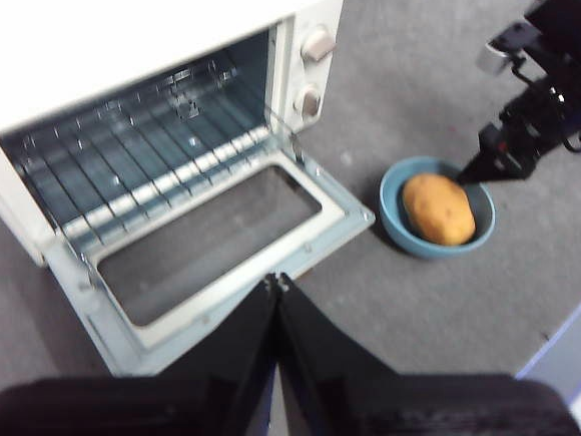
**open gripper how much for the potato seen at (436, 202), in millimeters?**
The potato seen at (436, 202): about 64 millimeters.

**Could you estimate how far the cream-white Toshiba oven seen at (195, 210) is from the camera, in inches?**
The depth is 20.8 inches.

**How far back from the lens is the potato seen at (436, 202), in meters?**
The potato seen at (436, 202) sits about 0.487 meters away.

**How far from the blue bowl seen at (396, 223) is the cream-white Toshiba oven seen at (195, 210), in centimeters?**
Best guess: 22.6 centimeters.

